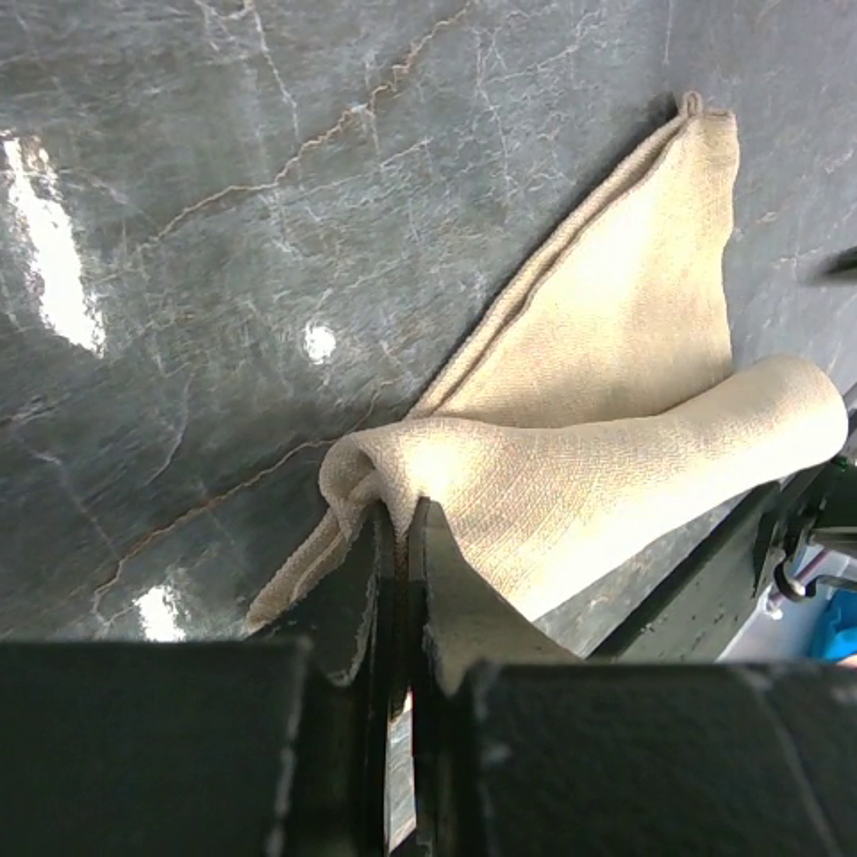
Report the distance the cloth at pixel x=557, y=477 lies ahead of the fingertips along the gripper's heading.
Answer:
2.0 centimeters
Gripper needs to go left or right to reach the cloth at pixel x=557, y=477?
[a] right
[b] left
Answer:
a
